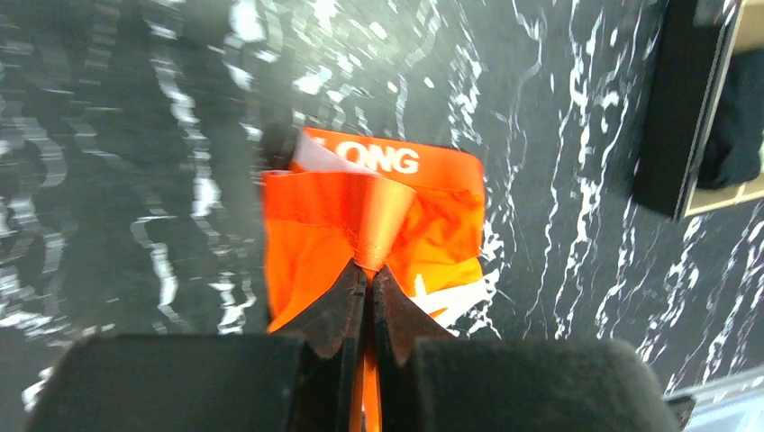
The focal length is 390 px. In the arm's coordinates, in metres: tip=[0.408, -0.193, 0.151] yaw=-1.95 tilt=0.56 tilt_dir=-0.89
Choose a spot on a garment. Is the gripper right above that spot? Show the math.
Garment: at (731, 166)
Where the gripper would land: (312, 171)
Error right in the image ≈ 0.308 m
Error up in the image ≈ 0.000 m
Image right, in the arm's axes = (cos(yaw), sin(yaw)) = (cos(-1.95), sin(-1.95)) = (-0.370, -0.929)
Image up, in the arm's axes = (-sin(yaw), cos(yaw)) = (0.929, -0.370)
Move = error right × image right + error up × image up = 0.308 × (-0.370, -0.929) + 0.000 × (0.929, -0.370) = (-0.114, -0.286) m
New position = tip + move = (0.408, -0.193) + (-0.114, -0.286) = (0.294, -0.479) m
Length of the move = √((-0.114)² + (-0.286)²) = 0.308 m
Lined up (within 0.02 m)? 0.308 ≥ 0.02, so no
